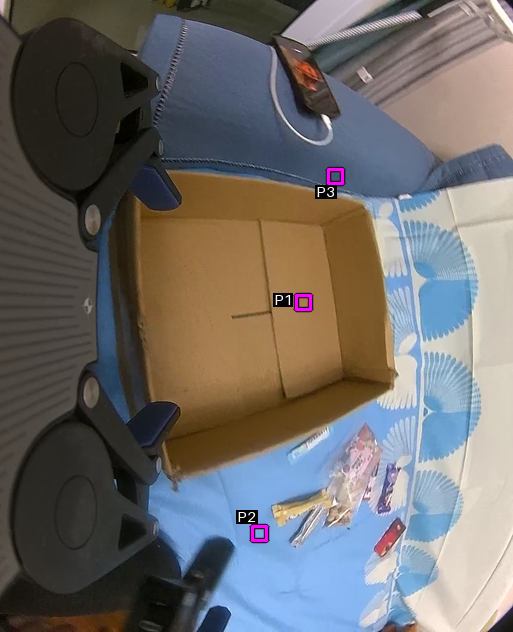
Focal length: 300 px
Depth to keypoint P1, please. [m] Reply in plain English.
The distance between the lens and keypoint P1 is 0.44 m.
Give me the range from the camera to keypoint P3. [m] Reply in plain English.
Keypoint P3 appears at a camera distance of 0.47 m.
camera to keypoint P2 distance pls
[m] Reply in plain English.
Seen from the camera, keypoint P2 lies at a depth of 0.37 m.
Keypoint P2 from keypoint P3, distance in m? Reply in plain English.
The segment joining keypoint P2 and keypoint P3 has a length of 0.62 m.
